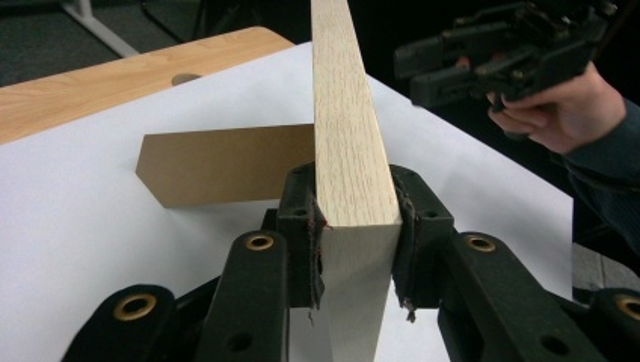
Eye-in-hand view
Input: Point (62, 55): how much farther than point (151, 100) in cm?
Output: 96.8cm.
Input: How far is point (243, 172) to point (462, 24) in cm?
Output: 21.1cm.
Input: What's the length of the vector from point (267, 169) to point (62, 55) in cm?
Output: 156.6cm.
